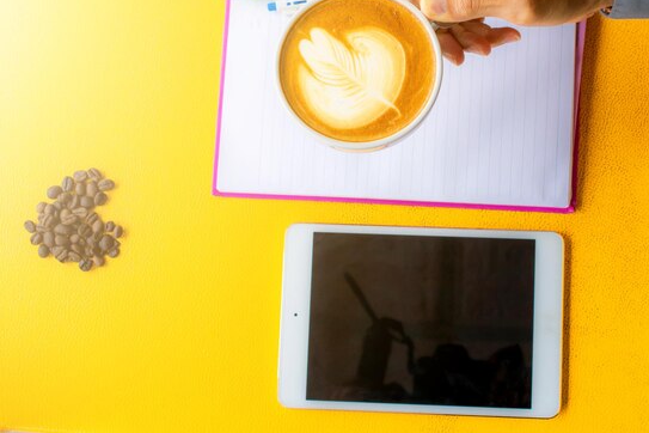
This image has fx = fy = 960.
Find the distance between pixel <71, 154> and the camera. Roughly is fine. 710 mm
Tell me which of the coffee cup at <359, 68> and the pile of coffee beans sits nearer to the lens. the coffee cup
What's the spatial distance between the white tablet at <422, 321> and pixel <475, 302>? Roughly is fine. 40 mm
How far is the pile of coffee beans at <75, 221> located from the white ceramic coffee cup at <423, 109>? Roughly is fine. 285 mm
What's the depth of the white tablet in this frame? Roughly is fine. 690 mm
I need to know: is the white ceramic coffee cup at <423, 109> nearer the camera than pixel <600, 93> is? yes
